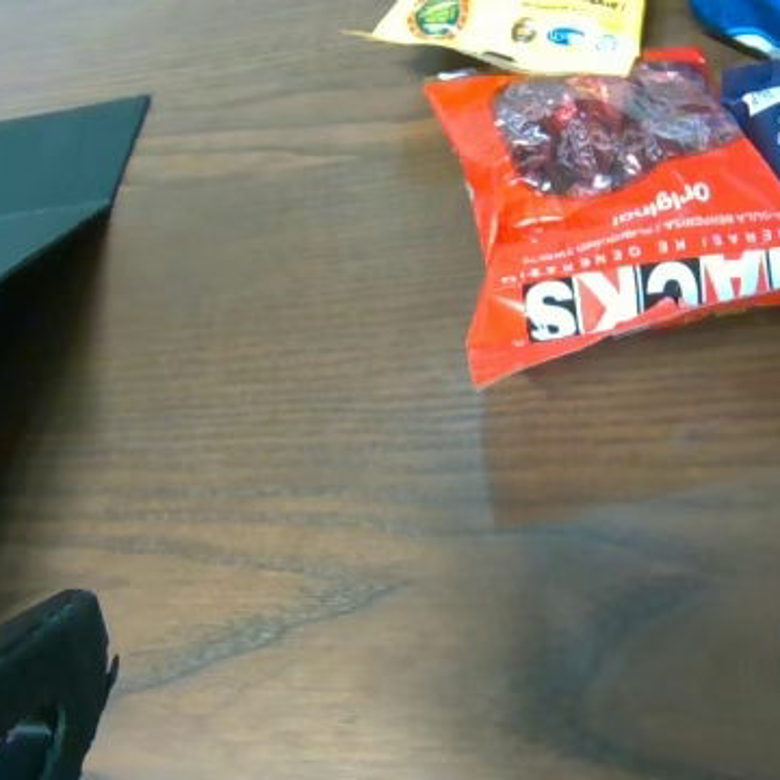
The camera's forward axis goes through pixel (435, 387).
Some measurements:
Q: Give the vector from the gripper fingertips to the yellow packet in mm, in the camera frame with x right, y down, z forward.
A: [38, -168, 170]
